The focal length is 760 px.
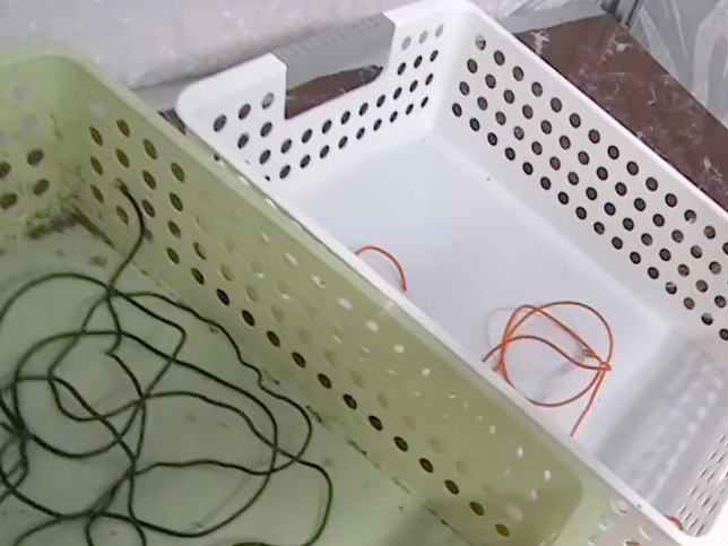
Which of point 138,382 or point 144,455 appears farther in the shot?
point 138,382

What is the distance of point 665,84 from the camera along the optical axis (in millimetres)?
669

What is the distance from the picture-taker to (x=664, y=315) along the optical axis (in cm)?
46.6

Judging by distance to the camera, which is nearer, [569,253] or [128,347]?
[128,347]

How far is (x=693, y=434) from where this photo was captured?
0.41m

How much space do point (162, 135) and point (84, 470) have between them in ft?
0.43

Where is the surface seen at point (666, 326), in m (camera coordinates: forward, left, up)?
(0.464, -0.194, -0.030)

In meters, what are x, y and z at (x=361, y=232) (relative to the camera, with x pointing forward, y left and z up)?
(0.457, -0.003, 0.020)

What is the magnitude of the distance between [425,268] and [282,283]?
117 millimetres

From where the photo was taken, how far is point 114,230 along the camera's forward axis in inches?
16.42

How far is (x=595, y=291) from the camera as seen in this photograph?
47.2cm

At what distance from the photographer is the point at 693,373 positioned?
0.44 meters

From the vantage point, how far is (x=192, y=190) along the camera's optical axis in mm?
364

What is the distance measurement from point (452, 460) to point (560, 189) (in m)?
0.22

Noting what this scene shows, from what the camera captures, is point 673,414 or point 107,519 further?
point 673,414

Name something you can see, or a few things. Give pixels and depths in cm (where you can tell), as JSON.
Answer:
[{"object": "white basket", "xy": [641, 180], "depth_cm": 44.8}, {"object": "dark cable", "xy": [124, 438]}]

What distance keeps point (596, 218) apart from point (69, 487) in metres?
0.32

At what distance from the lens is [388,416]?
0.35 meters
